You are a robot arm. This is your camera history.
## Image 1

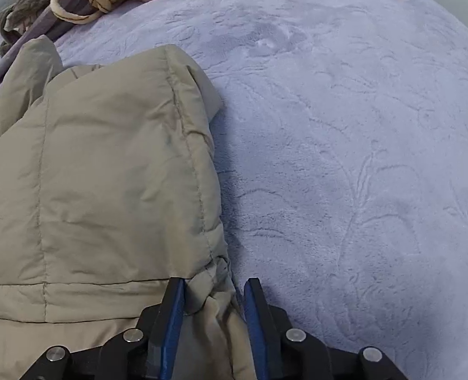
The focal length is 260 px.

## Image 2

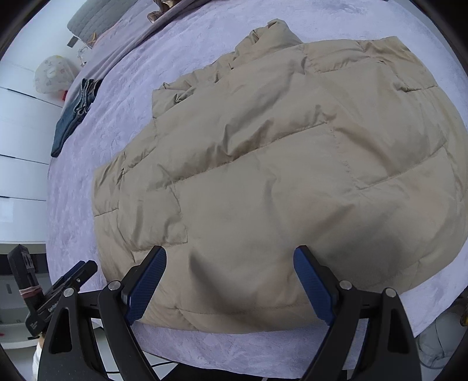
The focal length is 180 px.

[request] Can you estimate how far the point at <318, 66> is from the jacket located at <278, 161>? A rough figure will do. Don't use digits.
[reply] Four inches.
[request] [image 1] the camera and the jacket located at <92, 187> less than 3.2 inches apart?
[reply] No.
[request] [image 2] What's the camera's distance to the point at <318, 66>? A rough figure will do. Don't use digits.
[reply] Five inches.
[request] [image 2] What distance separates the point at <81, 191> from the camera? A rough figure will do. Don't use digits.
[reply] Fifteen inches.
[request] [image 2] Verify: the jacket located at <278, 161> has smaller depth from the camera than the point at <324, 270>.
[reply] No.
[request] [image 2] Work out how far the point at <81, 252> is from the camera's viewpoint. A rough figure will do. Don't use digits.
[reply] Fourteen inches.
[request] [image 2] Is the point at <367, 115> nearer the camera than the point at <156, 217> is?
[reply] Yes.
